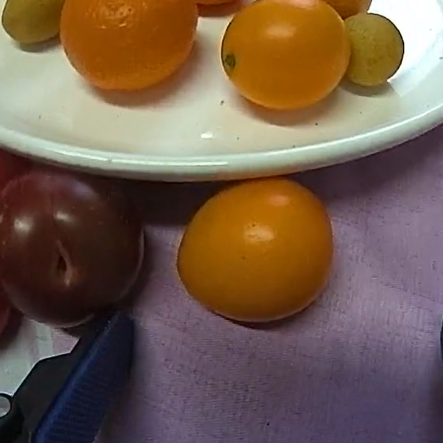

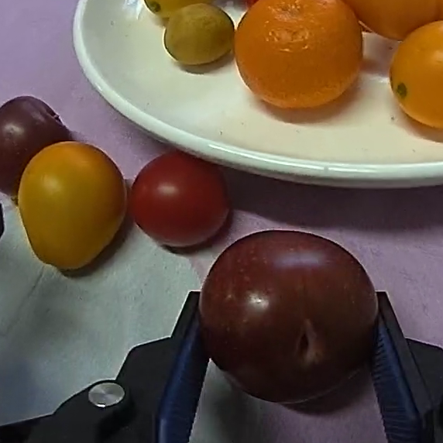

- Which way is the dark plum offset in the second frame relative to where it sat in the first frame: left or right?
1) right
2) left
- 1
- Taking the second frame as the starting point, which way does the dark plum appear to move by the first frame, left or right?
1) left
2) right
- 1
